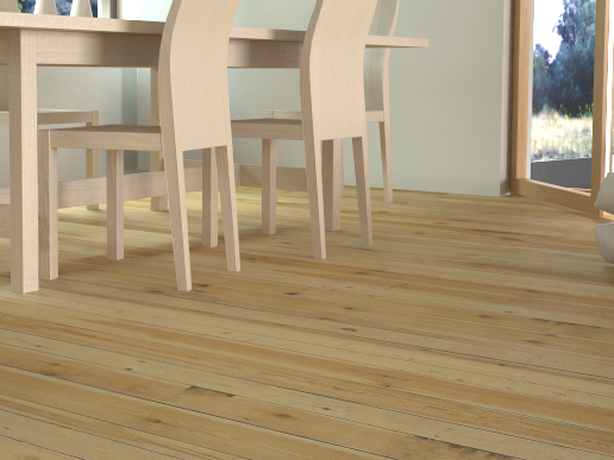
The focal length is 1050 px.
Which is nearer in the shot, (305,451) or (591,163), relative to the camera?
(305,451)

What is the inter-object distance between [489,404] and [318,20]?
5.72 ft

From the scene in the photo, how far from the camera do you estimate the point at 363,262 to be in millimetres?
3432

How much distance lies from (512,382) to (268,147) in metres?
2.00

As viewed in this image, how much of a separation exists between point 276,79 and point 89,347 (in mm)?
3789

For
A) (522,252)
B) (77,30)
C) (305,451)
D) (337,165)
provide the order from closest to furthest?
(305,451) → (77,30) → (522,252) → (337,165)

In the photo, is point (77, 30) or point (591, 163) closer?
point (77, 30)

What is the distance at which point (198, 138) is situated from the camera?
3.02 metres

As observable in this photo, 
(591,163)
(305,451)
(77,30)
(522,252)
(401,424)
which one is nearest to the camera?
(305,451)

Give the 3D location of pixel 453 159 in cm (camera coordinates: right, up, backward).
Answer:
(75, 36, -542)

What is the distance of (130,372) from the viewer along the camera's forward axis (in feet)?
7.06

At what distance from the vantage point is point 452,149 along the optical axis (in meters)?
5.41

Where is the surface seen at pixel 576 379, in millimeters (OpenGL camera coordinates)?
(537, -297, -2144)

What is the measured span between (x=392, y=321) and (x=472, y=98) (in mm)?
2912

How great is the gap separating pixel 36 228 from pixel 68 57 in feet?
1.61

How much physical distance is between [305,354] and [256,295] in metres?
0.62

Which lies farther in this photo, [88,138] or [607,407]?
[88,138]

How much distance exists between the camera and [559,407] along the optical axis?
197 cm

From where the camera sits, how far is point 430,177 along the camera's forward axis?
18.1 ft

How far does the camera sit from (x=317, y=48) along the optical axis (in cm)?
343

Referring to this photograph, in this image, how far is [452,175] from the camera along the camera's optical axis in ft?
17.8

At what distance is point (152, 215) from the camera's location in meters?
4.48

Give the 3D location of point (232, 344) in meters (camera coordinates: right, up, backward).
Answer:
(-0.17, -0.25, -2.38)
